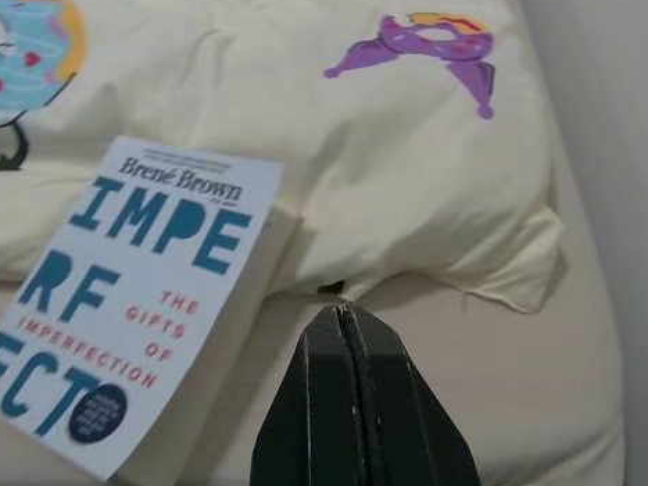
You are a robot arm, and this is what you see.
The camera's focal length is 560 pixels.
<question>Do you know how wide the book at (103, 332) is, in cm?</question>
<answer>approximately 14 cm</answer>
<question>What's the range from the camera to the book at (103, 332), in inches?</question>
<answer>approximately 13 in</answer>
